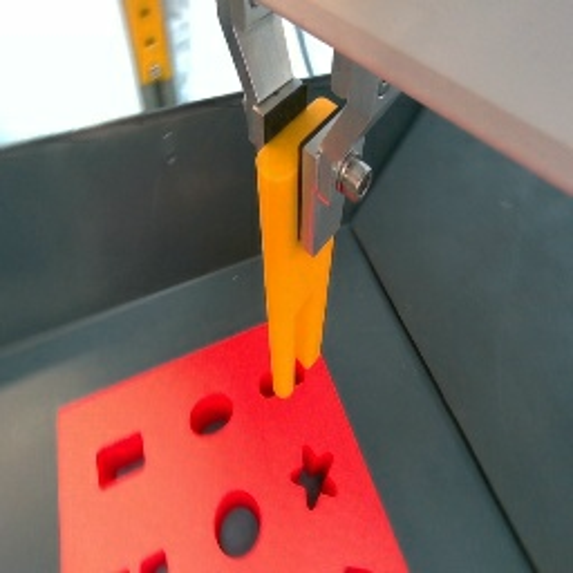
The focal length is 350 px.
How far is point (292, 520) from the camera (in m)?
0.262
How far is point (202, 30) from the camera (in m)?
0.367
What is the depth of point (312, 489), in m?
0.305
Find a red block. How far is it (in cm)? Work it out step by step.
Location: (153, 464)
Endpoints: (59, 449), (357, 449)
Span in pixels = 357 - 59 = 298 px
Real span ≈ 23.9 cm
Depth = focal length * real span / span in pixels = 350 * 23.9 / 298 = 28.1 cm
